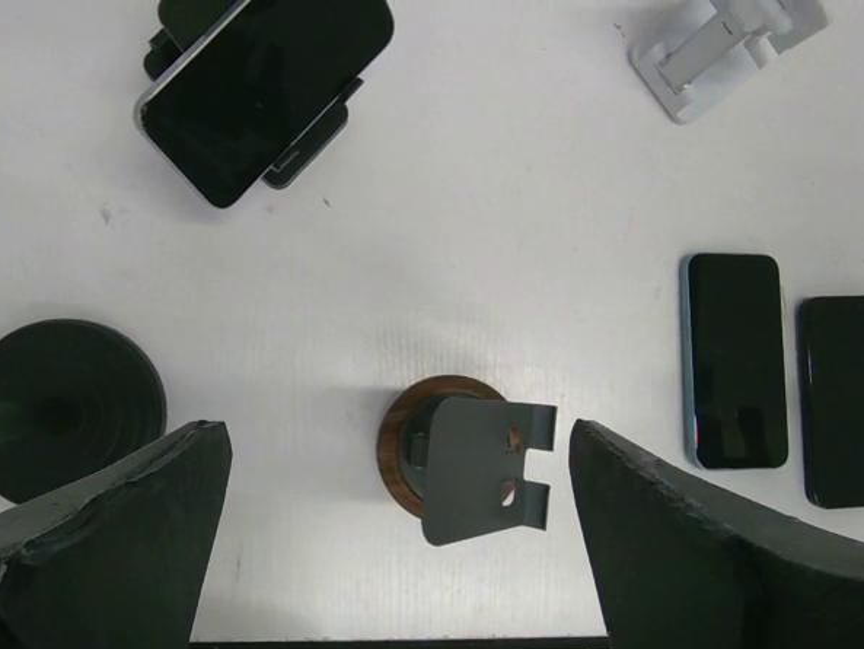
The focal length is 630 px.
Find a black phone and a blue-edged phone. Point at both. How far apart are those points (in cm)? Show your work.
Black phone: pixel (848, 400), depth: about 43.4 cm
Blue-edged phone: pixel (733, 359), depth: about 42.2 cm
Gap across the image: about 9.2 cm
Depth gap = 43.4 - 42.2 = 1.2 cm
Straight-line distance = sqrt(gap across the image^2 + depth gap^2) = sqrt(9.2^2 + 1.2^2) = 9.3 cm
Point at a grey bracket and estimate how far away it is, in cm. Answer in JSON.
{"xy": [485, 471], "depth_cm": 31.3}
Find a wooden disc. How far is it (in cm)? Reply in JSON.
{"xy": [401, 452], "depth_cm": 38.8}
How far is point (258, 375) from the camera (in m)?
0.391
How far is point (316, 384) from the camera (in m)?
0.395
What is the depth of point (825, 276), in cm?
44.2
